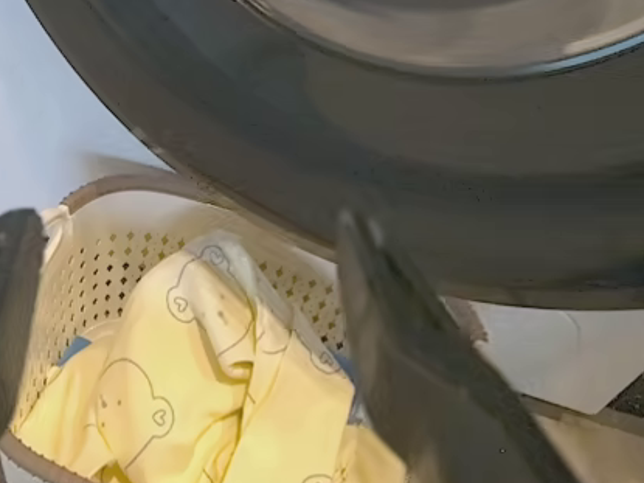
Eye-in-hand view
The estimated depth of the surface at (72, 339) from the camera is 56.0 centimeters.
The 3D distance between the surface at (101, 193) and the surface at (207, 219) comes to 7.8 centimeters.
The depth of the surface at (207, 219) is 55.0 centimeters.
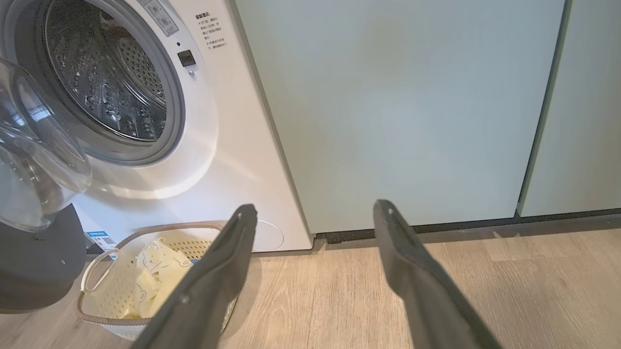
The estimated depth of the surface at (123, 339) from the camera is 62.9 centimeters.
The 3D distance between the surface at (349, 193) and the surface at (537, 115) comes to 33.6 centimeters.
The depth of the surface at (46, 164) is 40.5 centimeters.
